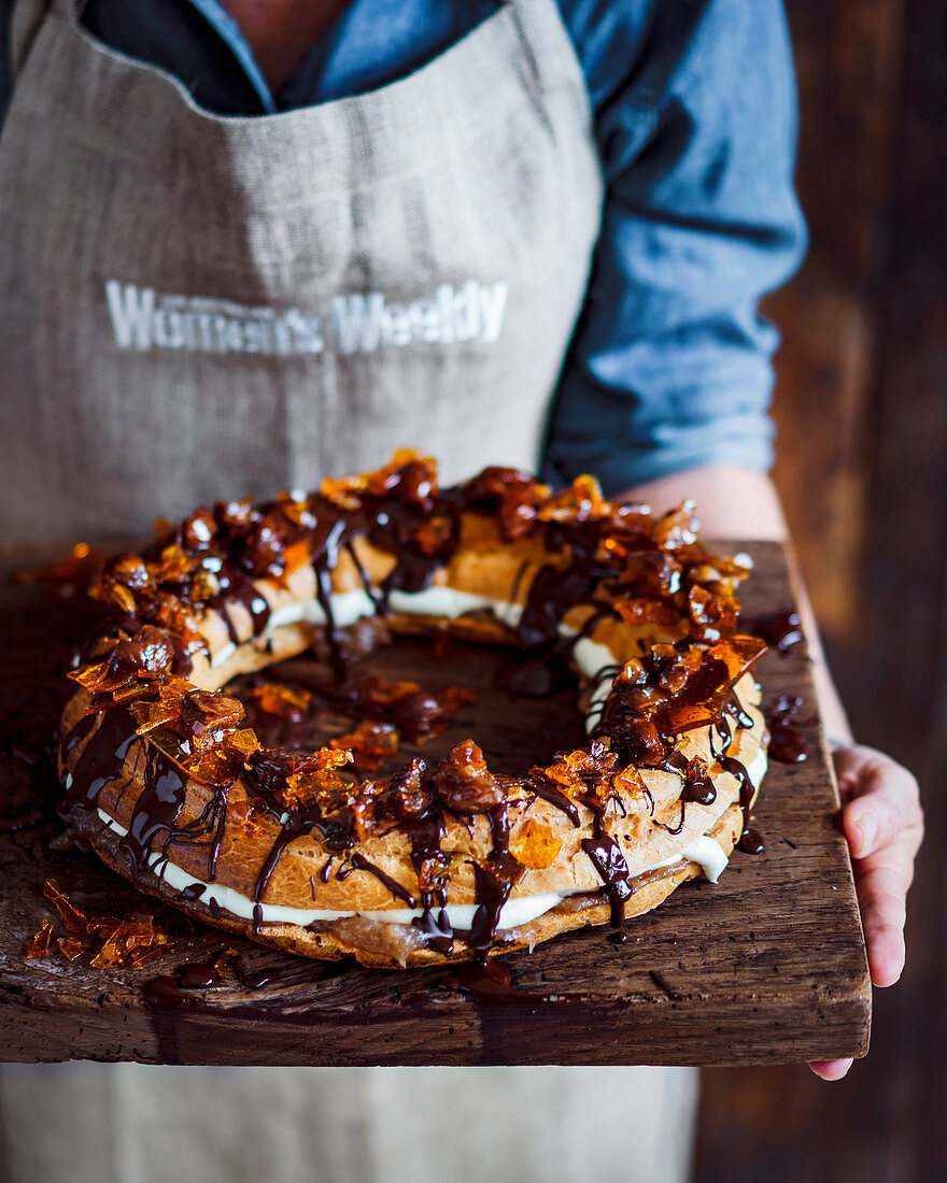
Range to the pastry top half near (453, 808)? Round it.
56 centimeters
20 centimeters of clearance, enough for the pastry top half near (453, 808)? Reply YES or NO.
NO
